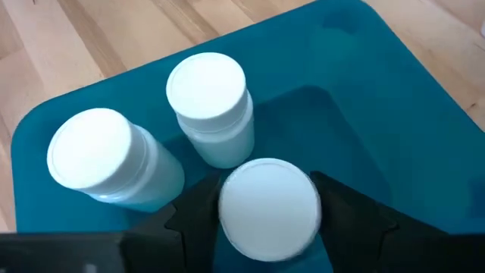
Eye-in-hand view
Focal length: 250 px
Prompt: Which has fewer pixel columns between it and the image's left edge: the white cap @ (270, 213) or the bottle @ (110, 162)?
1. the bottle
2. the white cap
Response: 1.

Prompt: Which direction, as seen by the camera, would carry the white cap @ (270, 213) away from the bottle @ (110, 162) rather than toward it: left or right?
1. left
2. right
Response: 2.

